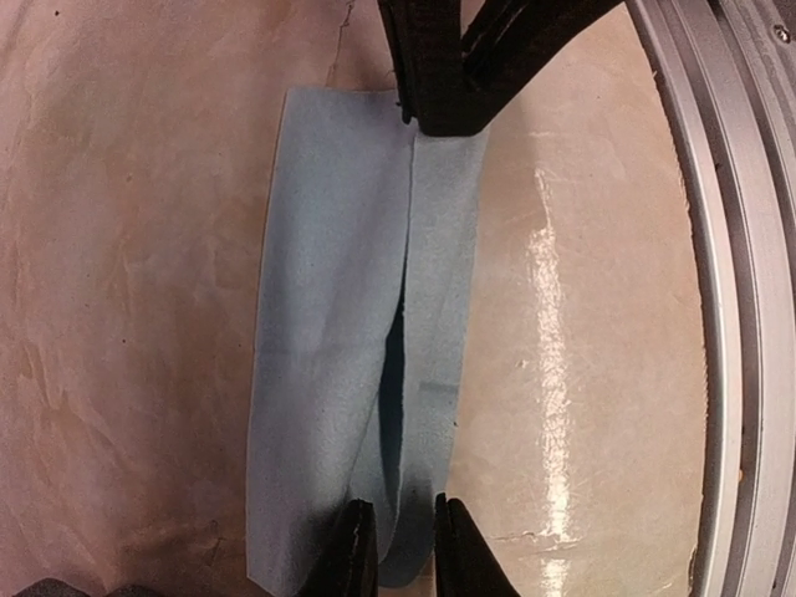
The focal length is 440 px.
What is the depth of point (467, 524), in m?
0.079
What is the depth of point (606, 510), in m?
0.106
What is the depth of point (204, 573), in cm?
10.6
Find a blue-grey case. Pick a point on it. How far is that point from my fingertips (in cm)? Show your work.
Where the fingertips would meet: at (404, 516), depth ~ 9.4 cm
Blue-grey case: at (330, 311), depth ~ 10.4 cm
Forward = object depth - fingertip depth = 10.4 - 9.4 = 1.0 cm
Right of the fingertips ~ -1.8 cm
Down from the fingertips ~ -4.8 cm
Distance = sqrt(forward**2 + right**2 + down**2) = sqrt(1.0**2 + (-1.8)**2 + (-4.8)**2) = 5.2 cm
